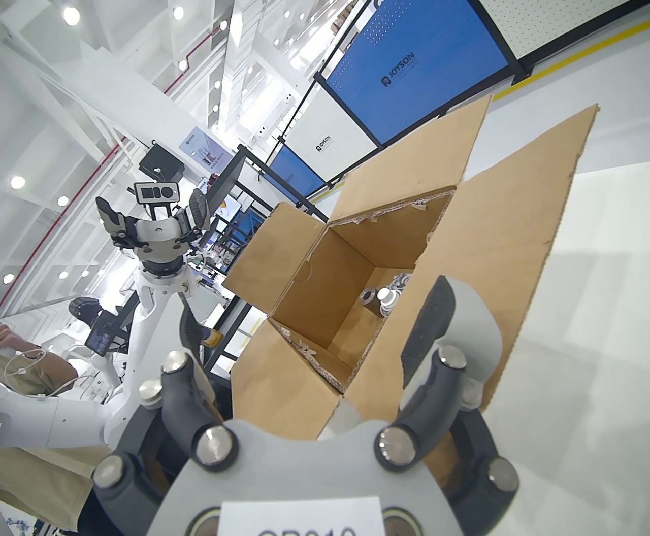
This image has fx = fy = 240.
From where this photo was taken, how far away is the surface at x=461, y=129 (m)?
It's about 0.279 metres away.
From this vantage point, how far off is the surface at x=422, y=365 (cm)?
Depth: 7.8 centimetres.
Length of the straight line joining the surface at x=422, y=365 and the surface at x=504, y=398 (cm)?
Looks like 26.6 centimetres.
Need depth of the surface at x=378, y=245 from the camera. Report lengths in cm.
Its depth is about 47.6 centimetres.
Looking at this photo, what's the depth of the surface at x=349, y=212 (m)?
That's 0.447 metres.
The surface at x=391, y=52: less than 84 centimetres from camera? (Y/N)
N
